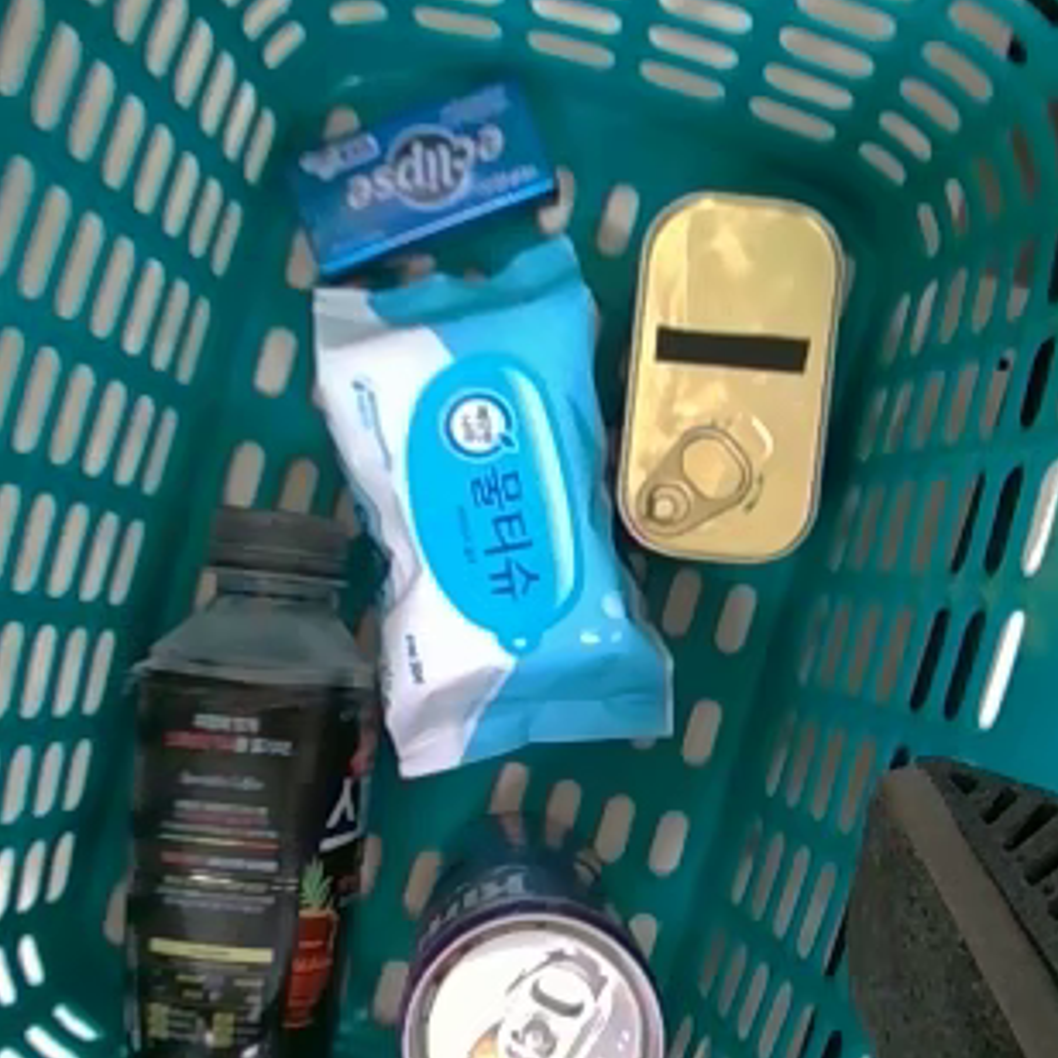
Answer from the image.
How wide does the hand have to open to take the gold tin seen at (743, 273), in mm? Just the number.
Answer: 54
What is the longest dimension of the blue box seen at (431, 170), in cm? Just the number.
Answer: 7.4
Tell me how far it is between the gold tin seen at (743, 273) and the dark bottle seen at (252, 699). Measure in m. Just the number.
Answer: 0.178
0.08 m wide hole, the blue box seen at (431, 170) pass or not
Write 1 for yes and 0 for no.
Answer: 1
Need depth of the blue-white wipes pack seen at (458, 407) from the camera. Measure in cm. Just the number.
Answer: 36.8
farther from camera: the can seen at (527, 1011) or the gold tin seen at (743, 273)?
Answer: gold tin
